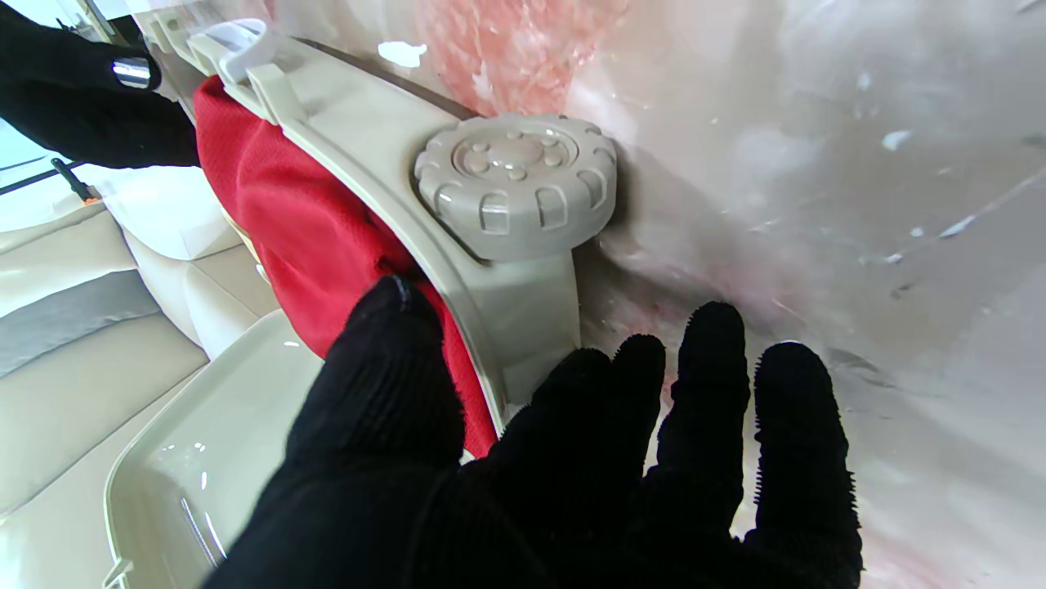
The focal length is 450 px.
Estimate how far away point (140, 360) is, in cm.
53.3
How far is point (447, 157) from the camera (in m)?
0.118
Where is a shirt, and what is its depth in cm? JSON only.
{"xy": [302, 221], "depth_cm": 15.8}
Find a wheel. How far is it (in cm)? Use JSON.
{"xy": [515, 184], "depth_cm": 11.0}
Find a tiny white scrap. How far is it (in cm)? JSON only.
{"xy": [400, 54], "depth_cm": 19.1}
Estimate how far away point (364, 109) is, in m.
0.138
